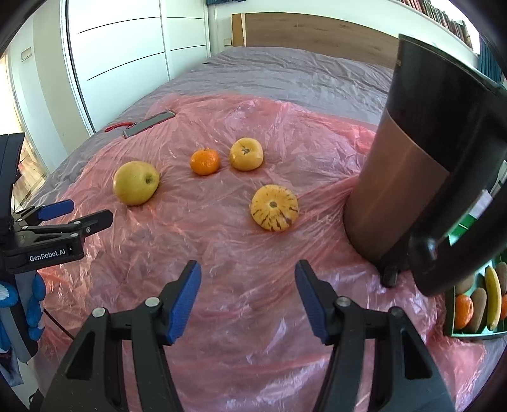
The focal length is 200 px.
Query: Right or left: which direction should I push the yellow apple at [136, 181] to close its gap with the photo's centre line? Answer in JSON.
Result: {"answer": "right"}
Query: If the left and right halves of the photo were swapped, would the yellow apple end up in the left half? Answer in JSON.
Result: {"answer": "no"}
